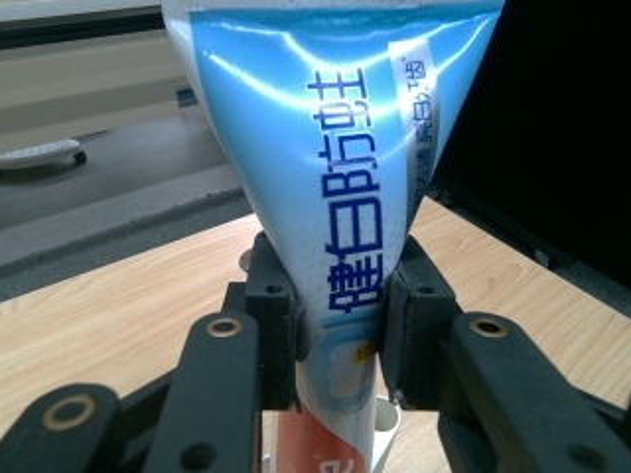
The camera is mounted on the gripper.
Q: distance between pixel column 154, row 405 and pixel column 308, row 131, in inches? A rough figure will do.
2 in
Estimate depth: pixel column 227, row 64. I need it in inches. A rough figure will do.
3 in
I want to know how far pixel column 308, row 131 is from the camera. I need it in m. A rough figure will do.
0.08 m
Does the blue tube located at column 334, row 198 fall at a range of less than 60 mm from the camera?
No
